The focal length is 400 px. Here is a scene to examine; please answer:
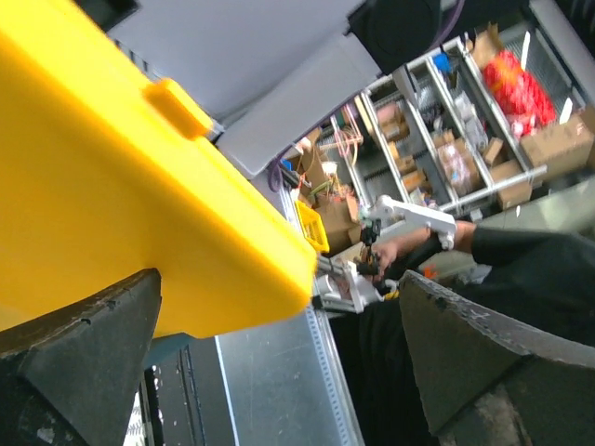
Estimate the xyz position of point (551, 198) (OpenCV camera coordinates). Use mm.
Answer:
(2404, -232, 3851)

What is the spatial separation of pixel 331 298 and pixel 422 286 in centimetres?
86.9

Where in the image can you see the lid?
(25, 167)

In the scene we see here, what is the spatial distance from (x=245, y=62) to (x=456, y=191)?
3.244 metres

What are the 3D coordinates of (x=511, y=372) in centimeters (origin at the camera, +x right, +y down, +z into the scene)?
(4.0, 2.8, 7.5)

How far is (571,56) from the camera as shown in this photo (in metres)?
3.980

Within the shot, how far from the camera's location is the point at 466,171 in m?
3.621

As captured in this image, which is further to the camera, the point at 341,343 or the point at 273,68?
the point at 341,343

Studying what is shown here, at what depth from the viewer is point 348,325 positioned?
1104mm

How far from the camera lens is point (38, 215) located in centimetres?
13.8

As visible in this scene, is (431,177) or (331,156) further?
(331,156)

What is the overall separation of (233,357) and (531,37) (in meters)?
4.925

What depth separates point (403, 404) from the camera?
3.171ft

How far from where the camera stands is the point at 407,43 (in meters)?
0.369

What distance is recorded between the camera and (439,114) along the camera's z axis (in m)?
3.978

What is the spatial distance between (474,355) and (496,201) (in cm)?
396.7

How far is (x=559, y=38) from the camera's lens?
406.4 cm

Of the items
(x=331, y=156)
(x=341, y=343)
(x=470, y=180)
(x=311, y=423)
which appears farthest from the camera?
(x=331, y=156)
